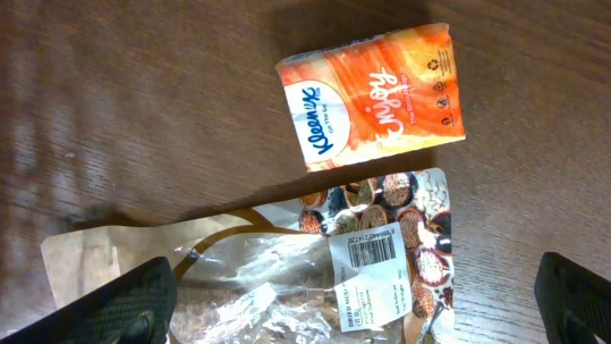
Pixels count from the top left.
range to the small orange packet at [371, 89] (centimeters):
16
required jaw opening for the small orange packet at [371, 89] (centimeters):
5
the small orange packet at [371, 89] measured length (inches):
3
